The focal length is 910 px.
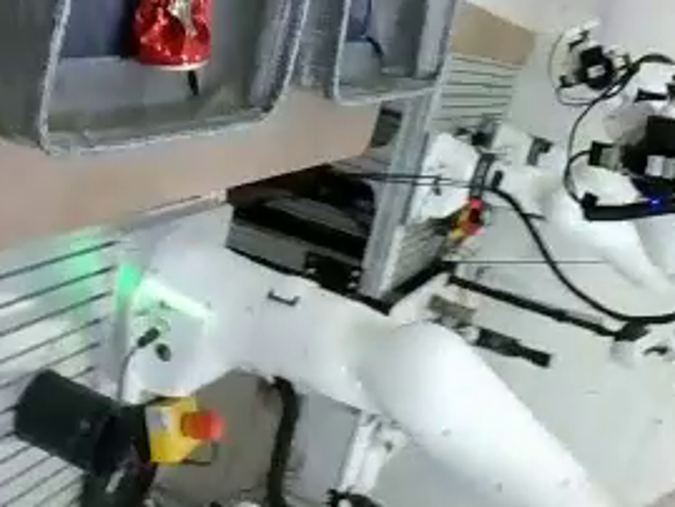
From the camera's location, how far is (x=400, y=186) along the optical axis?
206.5 cm

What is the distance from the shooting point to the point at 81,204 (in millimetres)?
617

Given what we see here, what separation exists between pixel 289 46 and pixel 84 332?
44.2 cm

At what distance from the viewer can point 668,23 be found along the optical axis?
334.6cm

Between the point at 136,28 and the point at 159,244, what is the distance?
0.469 metres

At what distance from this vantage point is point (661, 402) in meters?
3.506

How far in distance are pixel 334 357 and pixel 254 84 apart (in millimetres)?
371

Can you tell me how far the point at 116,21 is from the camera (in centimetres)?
57.0

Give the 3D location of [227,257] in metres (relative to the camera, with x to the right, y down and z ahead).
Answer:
(-0.125, 0.004, 1.023)

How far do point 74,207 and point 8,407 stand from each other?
33.9cm

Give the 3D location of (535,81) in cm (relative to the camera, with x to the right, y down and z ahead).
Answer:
(73.5, -64.6, 330.9)

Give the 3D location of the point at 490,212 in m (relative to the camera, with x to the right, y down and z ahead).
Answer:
(0.460, -0.126, 2.717)

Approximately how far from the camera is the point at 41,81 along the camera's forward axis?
0.410 meters

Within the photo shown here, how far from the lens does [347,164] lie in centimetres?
218.6

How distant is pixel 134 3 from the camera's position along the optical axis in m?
0.580

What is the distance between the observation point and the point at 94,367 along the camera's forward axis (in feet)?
3.252
